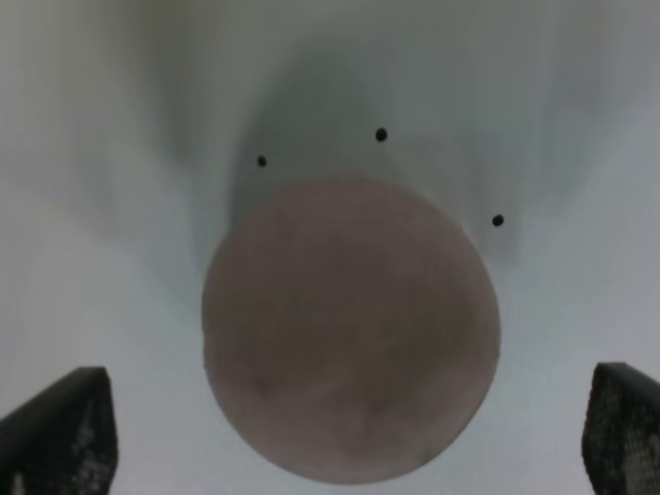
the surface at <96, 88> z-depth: 15 cm
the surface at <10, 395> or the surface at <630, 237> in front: the surface at <630, 237>
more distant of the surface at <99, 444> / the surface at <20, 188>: the surface at <20, 188>
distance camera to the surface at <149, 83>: 15 cm
